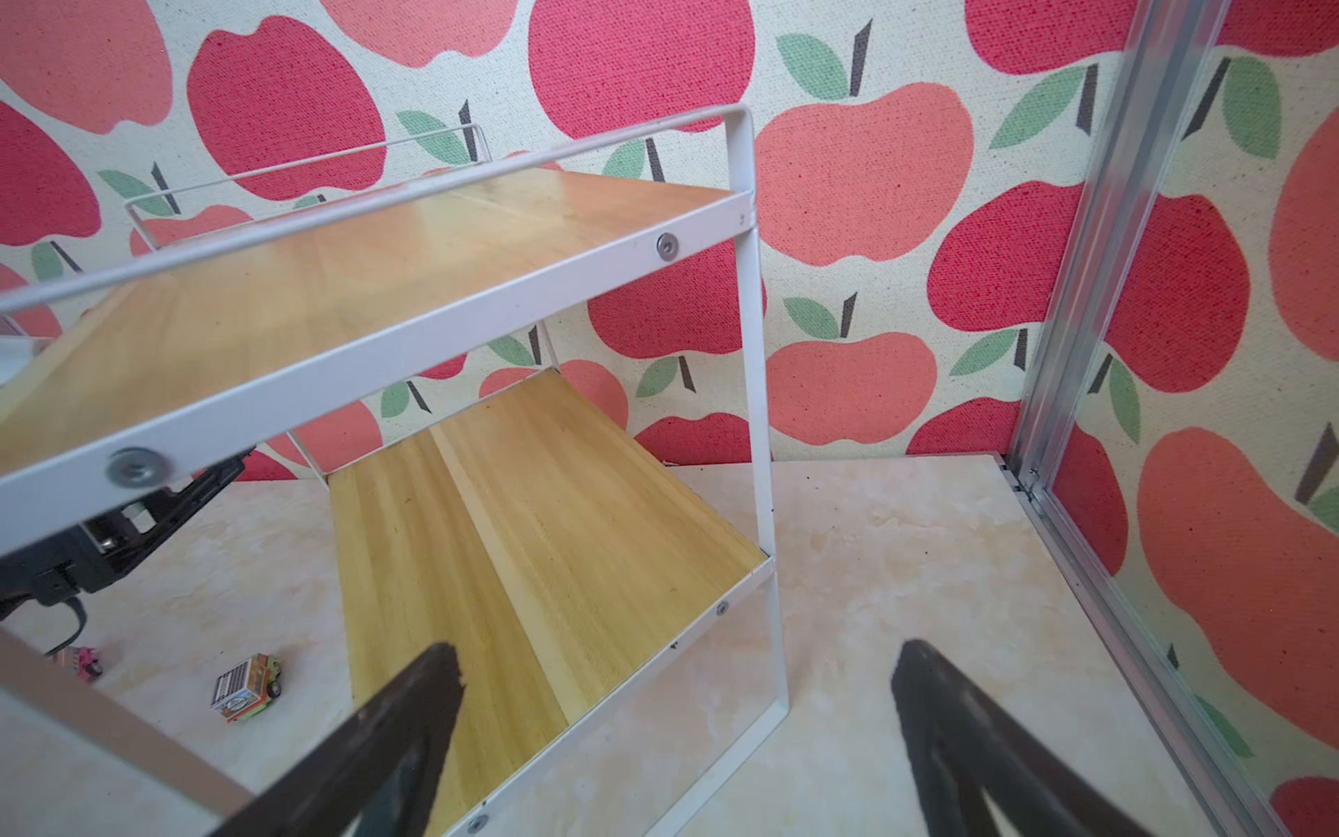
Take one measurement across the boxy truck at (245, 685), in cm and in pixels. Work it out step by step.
Physical span ≈ 4.2 cm
Opposite edges: (234, 667), (261, 711)
Apparent span = √((261 − 234)² + (711 − 667)²) = 52 px
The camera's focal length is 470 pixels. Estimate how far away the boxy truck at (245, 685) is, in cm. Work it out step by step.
Distance from the camera = focal length × physical span / apparent span = 470 × 4.2 / 52 = 38.0 cm
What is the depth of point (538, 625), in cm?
23.9
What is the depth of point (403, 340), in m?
0.12
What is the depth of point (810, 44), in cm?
36.6
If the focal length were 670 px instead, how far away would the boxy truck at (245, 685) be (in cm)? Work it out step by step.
Distance from the camera = focal length × physical span / apparent span = 670 × 4.2 / 52 = 54.1 cm
